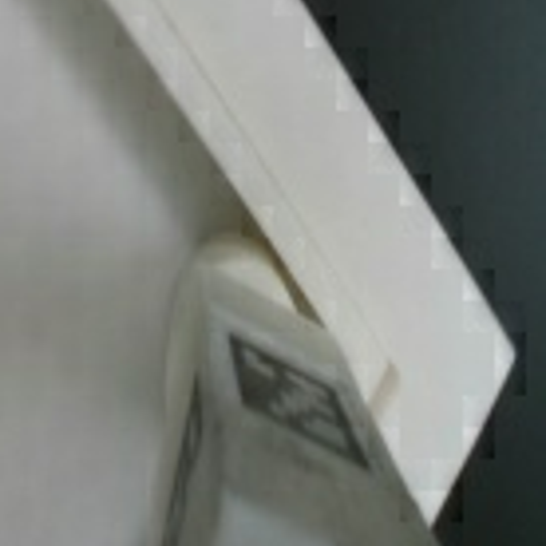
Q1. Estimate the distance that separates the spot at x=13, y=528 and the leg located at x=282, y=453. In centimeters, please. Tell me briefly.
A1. About 11.2 cm apart.

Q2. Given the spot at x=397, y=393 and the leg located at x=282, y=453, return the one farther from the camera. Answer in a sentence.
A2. That's the spot at x=397, y=393.

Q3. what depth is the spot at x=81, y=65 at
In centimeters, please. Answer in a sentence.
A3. It's 15.5 cm away.

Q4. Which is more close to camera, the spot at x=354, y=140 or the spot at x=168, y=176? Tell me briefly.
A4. The spot at x=354, y=140.

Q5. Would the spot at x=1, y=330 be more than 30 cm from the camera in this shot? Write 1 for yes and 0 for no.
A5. 0

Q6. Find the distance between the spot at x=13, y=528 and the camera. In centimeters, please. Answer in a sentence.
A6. That's 16.5 cm.

